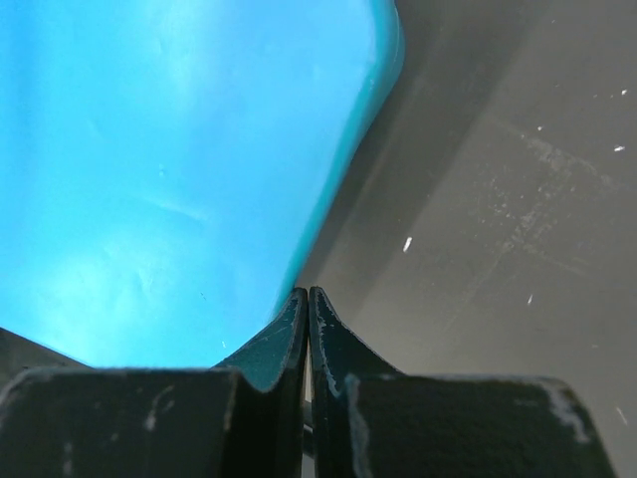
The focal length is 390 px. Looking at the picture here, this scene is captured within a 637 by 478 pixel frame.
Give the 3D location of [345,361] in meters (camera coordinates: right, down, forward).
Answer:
(0.006, 0.024, 0.080)

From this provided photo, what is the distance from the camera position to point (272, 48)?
117 mm

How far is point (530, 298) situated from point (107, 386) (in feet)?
0.61

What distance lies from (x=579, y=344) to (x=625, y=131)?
96 mm

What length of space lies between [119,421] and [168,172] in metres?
0.12

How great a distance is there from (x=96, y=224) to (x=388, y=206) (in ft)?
0.41

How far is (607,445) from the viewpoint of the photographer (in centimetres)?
19.7

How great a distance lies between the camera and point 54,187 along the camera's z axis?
15.0 cm

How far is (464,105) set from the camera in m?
0.16

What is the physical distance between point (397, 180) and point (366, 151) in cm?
1.9

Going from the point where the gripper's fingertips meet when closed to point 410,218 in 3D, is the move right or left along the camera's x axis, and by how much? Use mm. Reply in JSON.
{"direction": "right", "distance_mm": 46}

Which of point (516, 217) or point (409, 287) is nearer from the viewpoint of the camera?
point (516, 217)

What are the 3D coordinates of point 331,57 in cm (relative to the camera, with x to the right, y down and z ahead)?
(0.4, -5.5, 11.5)

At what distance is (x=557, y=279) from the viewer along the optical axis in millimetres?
173

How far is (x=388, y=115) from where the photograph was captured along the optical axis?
165 millimetres

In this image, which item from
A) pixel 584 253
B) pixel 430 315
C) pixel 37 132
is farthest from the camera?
pixel 430 315

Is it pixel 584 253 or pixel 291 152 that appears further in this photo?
pixel 584 253

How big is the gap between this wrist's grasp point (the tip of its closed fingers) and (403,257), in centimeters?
6.0

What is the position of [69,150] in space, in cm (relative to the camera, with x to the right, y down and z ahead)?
(-9.3, -3.4, 14.3)

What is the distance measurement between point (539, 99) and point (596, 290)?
8.8 centimetres

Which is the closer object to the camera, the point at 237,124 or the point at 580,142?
the point at 237,124

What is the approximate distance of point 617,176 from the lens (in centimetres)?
15.2

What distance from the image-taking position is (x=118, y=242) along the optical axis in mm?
154

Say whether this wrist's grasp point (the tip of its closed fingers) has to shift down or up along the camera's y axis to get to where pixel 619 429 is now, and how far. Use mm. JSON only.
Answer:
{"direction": "down", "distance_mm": 73}

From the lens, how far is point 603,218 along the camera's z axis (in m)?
0.16

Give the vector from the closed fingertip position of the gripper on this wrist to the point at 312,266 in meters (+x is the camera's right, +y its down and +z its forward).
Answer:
(0.000, -0.008, 0.051)

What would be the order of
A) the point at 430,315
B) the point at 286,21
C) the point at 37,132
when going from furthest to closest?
1. the point at 430,315
2. the point at 37,132
3. the point at 286,21
